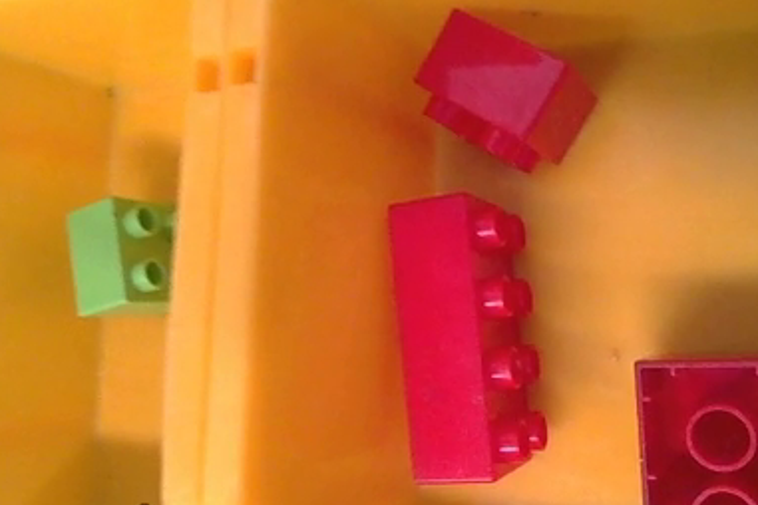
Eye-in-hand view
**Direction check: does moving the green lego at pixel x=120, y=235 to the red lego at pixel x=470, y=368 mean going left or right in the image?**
right

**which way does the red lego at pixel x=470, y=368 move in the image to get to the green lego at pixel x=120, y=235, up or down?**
up

